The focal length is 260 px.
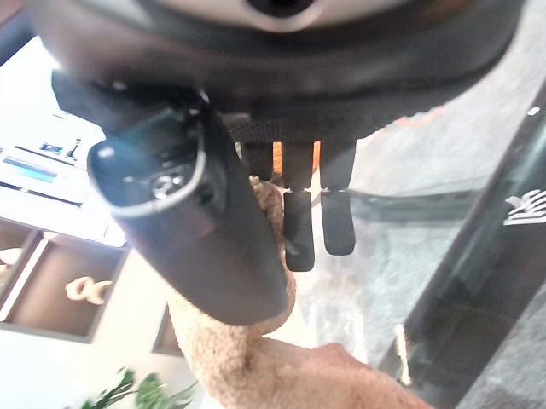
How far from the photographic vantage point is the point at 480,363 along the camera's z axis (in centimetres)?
19.8

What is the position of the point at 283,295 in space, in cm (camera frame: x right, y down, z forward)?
(0.4, 2.7, 8.1)

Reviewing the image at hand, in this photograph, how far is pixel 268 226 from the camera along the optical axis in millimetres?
74

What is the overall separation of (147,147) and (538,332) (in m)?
0.285

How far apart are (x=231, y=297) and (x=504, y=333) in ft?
0.761

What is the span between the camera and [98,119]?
0.049 m

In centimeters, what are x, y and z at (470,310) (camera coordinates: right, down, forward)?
(15.2, 7.6, 19.7)

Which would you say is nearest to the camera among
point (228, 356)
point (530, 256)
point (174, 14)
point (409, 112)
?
point (174, 14)

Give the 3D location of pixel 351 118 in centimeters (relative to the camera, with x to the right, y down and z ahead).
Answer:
(1.9, -2.3, 6.3)

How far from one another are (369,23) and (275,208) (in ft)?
0.213

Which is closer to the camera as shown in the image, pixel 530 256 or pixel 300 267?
pixel 300 267

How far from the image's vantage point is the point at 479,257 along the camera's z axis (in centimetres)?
19.3

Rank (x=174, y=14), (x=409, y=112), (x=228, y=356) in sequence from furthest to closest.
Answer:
(x=228, y=356), (x=409, y=112), (x=174, y=14)

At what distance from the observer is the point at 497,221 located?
7.34 inches

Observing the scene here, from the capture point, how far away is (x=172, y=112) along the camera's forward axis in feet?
0.159

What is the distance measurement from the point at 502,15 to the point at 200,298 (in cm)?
8.1

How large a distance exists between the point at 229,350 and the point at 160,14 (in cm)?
9.8

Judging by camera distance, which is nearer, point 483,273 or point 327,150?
point 327,150

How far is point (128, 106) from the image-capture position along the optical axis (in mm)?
49

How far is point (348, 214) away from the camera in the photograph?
0.112 metres

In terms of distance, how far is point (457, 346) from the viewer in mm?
203

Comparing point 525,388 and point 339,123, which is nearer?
point 339,123

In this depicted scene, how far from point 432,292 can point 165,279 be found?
0.768 feet
